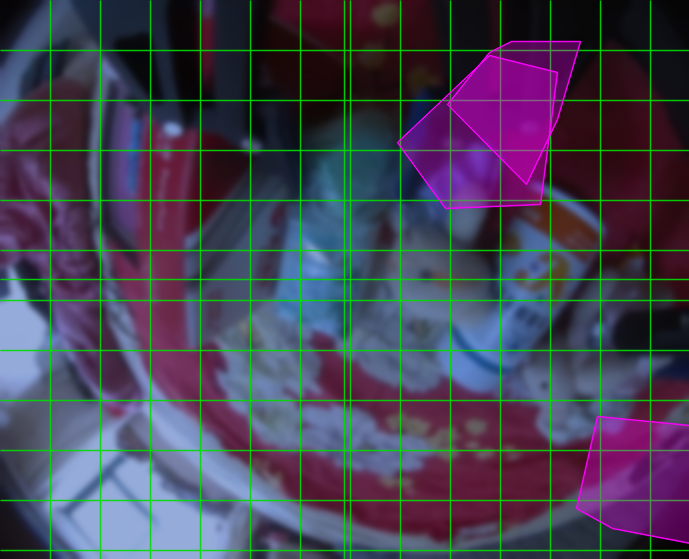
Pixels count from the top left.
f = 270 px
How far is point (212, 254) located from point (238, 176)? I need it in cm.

They're about 3.9 cm apart.

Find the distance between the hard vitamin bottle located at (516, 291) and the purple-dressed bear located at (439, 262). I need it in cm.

It's about 4.0 cm.

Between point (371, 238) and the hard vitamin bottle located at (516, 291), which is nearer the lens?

That's the hard vitamin bottle located at (516, 291).

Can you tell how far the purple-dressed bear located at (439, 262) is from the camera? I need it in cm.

10.6 cm from the camera.

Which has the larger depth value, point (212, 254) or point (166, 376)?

Point (166, 376), it's more distant.

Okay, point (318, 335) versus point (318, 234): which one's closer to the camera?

Point (318, 234), by the look of it.

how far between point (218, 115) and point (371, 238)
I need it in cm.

It comes to 9.0 cm.

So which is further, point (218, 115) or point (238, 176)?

I think point (238, 176).

